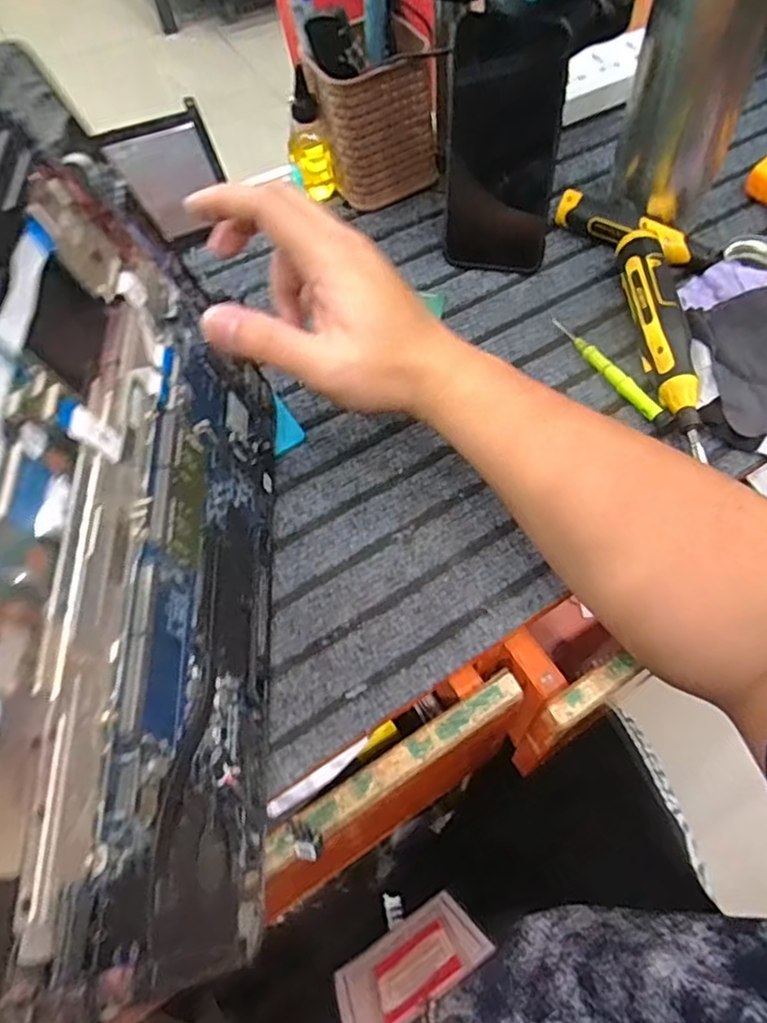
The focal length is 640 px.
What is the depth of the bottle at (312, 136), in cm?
52.2
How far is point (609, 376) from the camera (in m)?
0.462
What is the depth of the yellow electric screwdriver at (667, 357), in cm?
46.7
